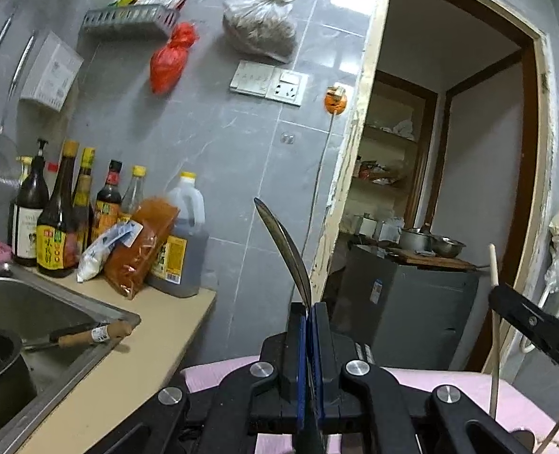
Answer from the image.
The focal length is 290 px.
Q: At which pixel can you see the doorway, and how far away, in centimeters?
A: <454, 172>, 158.9 cm
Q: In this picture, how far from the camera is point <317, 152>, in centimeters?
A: 66.4
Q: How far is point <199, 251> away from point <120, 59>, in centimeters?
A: 58.7
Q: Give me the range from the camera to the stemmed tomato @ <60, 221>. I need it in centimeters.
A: not visible
